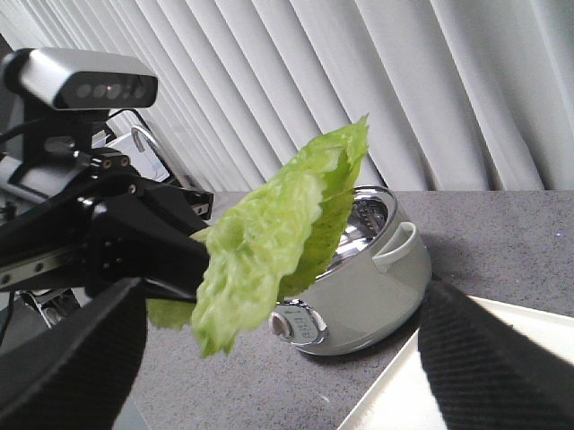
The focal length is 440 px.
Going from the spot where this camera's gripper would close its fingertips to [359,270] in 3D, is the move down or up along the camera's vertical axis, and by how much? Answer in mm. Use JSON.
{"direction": "down", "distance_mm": 52}

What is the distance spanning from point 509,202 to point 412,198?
19.7 cm

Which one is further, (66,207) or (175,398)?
(175,398)

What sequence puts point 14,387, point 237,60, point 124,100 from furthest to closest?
point 237,60, point 124,100, point 14,387

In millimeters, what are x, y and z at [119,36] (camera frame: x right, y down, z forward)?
(-548, -545, 1471)

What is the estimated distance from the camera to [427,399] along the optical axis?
46.5 cm

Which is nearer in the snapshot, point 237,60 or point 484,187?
point 484,187

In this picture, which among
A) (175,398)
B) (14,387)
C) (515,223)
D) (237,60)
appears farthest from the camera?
(237,60)

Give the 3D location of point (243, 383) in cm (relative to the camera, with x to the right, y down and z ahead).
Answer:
(-6.3, 26.8, 65.4)

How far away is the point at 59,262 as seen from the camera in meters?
0.22

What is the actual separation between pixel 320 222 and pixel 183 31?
1.13 m

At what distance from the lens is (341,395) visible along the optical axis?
0.54m

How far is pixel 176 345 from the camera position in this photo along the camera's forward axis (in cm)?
85.1

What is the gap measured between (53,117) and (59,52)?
0.04 meters

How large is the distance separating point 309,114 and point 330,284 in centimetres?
59.9

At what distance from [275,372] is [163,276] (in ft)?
1.53

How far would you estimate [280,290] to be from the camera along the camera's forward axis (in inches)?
7.06

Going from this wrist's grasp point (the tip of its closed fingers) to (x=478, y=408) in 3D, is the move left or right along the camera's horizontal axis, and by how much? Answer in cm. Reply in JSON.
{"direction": "right", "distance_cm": 3.9}

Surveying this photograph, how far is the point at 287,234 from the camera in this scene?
15.2 centimetres

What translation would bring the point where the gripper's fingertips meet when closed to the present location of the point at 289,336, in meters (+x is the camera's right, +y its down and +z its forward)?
(0.003, 0.146, 0.458)

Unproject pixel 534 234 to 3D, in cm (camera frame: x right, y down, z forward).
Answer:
(33.9, 4.5, 61.4)

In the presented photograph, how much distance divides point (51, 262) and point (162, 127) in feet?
5.06

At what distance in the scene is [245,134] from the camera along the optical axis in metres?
1.31

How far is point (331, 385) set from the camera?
0.56 m

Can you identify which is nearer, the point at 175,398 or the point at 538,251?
the point at 538,251

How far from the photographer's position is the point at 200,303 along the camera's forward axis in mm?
171

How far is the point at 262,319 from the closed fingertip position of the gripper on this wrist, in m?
0.03
